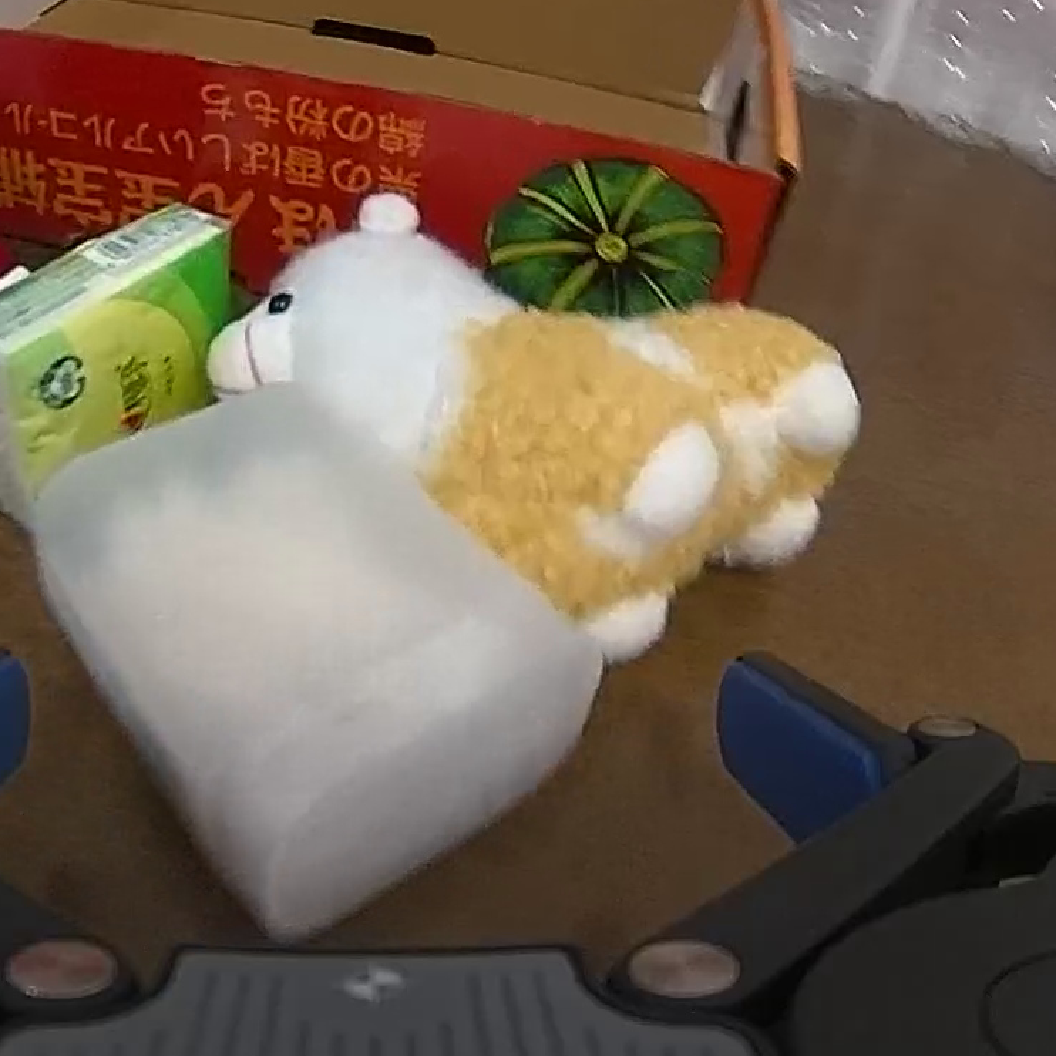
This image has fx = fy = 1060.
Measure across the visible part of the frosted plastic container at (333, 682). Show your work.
Actual span ≈ 6.3 cm
Opposite edges: (134, 738), (461, 528)
Span in the image = √((461 − 134)² + (738 − 528)²) = 389 px
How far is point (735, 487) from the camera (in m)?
0.20
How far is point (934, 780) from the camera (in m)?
0.08
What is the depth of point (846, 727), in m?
0.10
